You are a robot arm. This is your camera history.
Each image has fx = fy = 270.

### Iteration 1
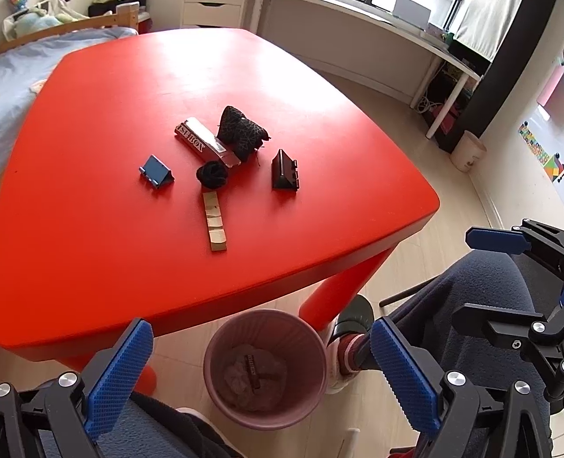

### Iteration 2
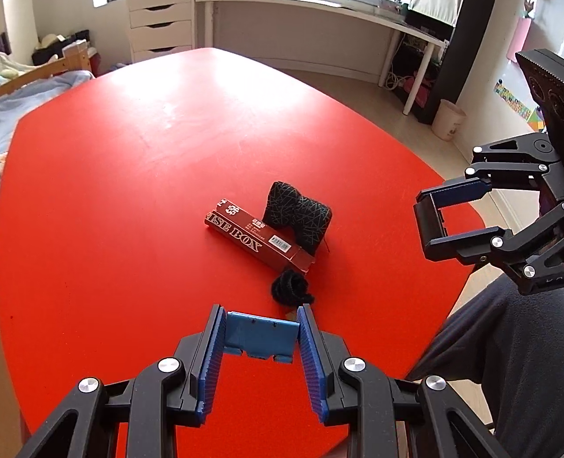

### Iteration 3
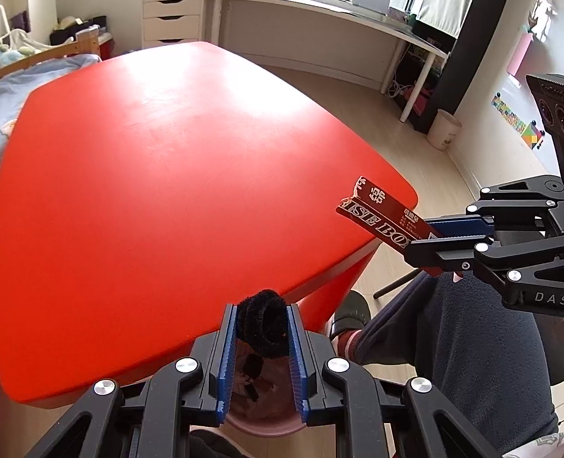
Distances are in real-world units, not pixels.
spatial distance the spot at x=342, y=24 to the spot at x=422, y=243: 82.2 inches.
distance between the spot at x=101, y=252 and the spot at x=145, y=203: 2.6 inches.
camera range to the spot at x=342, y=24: 60.5 inches.
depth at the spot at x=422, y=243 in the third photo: 5.7 inches.
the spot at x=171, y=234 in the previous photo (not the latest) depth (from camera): 8.5 inches.
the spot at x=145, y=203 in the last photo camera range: 9.6 inches.
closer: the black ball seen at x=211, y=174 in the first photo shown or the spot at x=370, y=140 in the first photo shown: The black ball seen at x=211, y=174 in the first photo shown.
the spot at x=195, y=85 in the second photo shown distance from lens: 16.0 inches.
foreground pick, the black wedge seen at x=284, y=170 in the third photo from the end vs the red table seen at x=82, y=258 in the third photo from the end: The red table.
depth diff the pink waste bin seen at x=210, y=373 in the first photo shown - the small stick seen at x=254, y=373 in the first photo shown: -6.8 inches.
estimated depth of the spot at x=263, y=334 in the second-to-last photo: 4.3 inches.
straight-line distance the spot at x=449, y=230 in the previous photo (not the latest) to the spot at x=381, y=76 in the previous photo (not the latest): 81.5 inches.
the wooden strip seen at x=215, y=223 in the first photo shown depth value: 8.3 inches.
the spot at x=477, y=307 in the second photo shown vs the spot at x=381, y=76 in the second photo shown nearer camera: The spot at x=477, y=307 in the second photo shown.
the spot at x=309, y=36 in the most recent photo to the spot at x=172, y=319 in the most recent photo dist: 82.9 inches.
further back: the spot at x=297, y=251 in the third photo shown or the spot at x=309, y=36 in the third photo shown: The spot at x=309, y=36 in the third photo shown.
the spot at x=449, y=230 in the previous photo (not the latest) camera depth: 10.5 inches.
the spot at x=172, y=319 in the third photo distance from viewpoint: 7.2 inches.
